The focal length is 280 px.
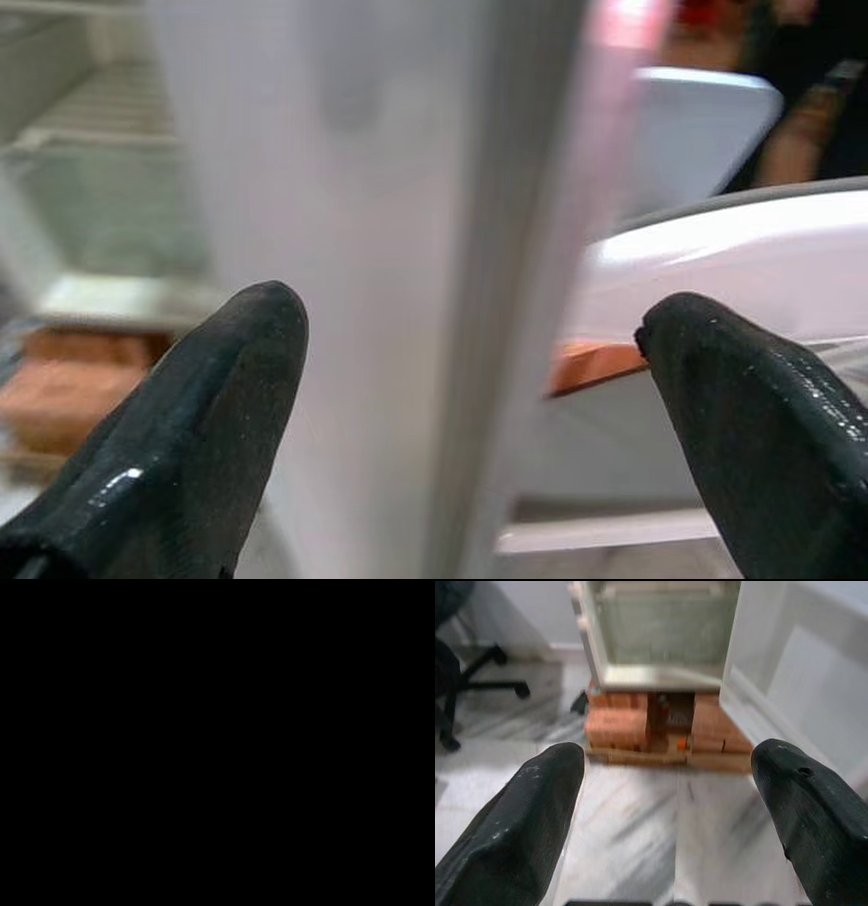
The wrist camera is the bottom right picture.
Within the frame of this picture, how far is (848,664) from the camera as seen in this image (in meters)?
0.392

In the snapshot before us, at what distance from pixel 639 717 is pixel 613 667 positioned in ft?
0.580

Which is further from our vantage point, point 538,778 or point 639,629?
point 639,629

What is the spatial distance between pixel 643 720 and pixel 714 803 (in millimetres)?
343

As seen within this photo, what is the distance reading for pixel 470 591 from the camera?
91.8cm

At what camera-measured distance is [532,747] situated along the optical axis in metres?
1.018

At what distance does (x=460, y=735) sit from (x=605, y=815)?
69.6 centimetres

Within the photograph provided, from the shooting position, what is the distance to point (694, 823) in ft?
2.666

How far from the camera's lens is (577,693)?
118.6cm

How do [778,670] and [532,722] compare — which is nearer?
[778,670]

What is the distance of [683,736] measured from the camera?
3.274 ft

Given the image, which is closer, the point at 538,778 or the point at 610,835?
the point at 538,778

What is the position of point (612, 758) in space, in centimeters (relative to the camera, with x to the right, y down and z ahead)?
(-13.7, 5.3, 93.5)

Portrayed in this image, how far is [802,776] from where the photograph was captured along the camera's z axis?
7.0 cm

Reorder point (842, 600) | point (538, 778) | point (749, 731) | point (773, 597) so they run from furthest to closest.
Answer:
point (749, 731) > point (773, 597) > point (842, 600) > point (538, 778)

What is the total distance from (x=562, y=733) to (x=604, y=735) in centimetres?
24.1

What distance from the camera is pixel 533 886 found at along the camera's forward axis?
6.7 cm

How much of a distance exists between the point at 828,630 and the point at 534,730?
3.248 feet

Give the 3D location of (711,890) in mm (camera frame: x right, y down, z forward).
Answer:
(149, 376, 702)

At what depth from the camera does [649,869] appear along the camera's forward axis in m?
0.742

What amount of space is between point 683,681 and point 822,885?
2.649ft

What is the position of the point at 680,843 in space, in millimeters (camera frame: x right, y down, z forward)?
(79, 283, 781)

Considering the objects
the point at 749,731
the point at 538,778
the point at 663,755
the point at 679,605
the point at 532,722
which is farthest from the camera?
the point at 532,722
